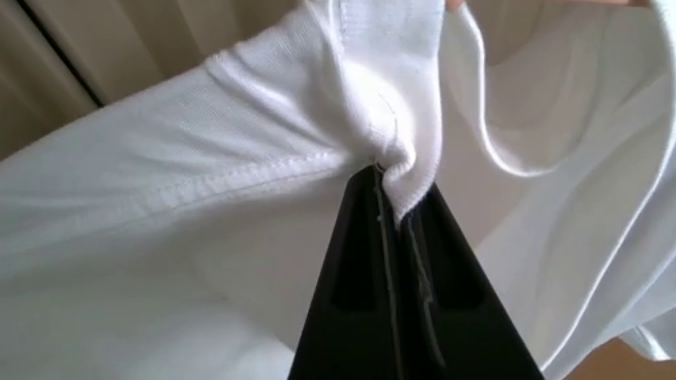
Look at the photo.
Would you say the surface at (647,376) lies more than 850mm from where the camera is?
Yes.
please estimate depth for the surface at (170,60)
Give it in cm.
80.1cm.
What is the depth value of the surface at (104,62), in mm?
I'd estimate 753mm.
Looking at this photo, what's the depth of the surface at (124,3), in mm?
The depth is 699mm.
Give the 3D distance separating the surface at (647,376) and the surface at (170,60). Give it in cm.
About 140.3cm, straight-line.
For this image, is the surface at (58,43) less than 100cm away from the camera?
Yes.
